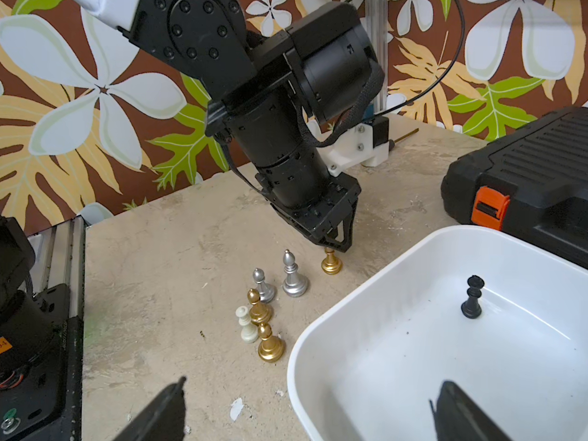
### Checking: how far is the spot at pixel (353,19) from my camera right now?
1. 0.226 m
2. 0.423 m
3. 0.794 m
1

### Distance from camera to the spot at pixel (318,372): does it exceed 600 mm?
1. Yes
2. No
2

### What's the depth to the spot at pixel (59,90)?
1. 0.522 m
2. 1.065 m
1

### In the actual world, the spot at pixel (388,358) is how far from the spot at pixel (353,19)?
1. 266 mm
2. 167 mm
1

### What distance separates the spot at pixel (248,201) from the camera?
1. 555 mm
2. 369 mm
1

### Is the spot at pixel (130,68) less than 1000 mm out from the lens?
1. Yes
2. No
1

